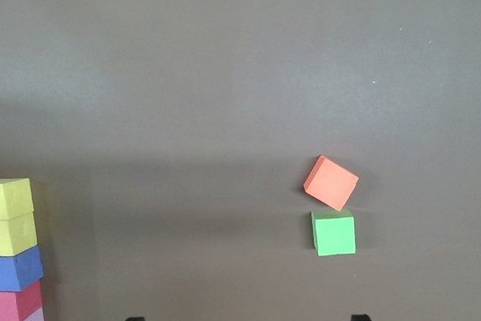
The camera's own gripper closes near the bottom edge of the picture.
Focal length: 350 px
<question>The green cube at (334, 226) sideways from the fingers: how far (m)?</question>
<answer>For the green cube at (334, 226): 0.108 m to the right.</answer>
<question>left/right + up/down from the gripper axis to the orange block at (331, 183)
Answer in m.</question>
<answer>The in-plane displacement from the gripper axis to the orange block at (331, 183) amounts to 0.101 m to the right and 0.033 m up.</answer>
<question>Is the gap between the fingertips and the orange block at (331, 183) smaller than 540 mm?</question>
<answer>yes</answer>
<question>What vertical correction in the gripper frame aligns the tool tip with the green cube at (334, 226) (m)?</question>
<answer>The up/down offset of the green cube at (334, 226) from the tool axis, in the end effector's frame, is 0.032 m down.</answer>
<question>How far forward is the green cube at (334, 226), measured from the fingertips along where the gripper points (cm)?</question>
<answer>36.6 cm or so.</answer>
